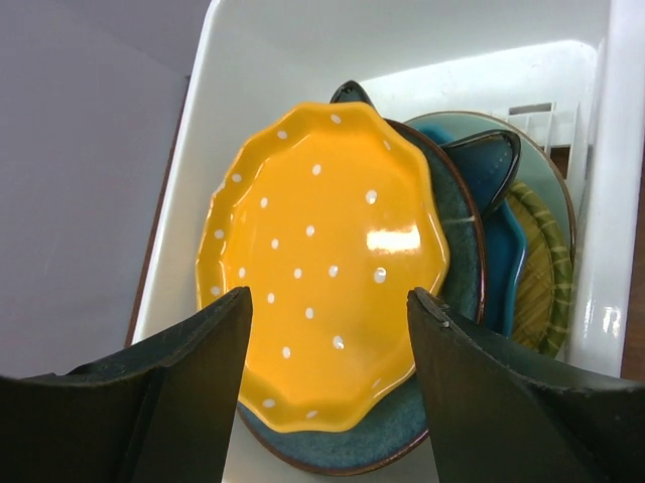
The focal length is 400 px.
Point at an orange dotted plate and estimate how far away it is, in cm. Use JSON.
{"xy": [324, 220], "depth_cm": 24.2}
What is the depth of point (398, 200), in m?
0.21
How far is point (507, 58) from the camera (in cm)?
29.8
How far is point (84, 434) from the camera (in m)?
0.06
